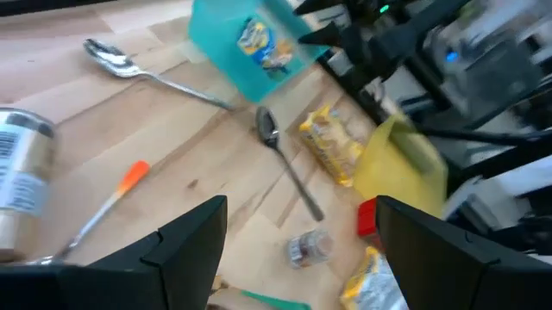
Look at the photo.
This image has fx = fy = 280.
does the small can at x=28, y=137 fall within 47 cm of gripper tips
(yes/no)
yes
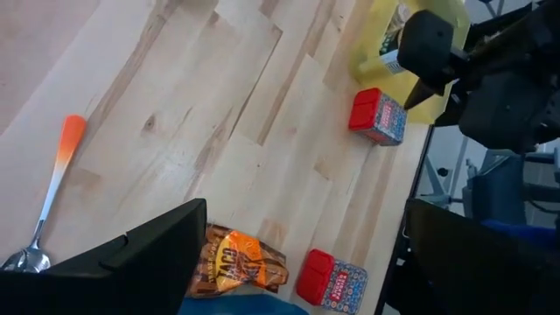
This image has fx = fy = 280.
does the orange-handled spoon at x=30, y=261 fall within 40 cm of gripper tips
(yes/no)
yes
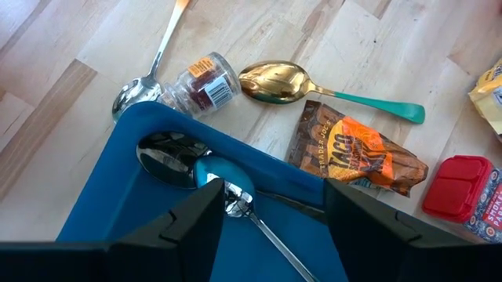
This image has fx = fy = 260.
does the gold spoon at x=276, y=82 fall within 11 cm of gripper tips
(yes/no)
no
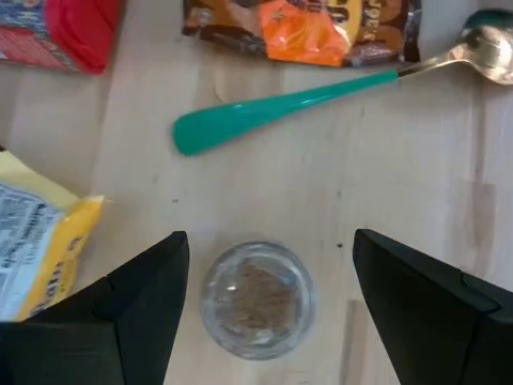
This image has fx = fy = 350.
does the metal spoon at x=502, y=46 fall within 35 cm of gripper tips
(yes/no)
yes
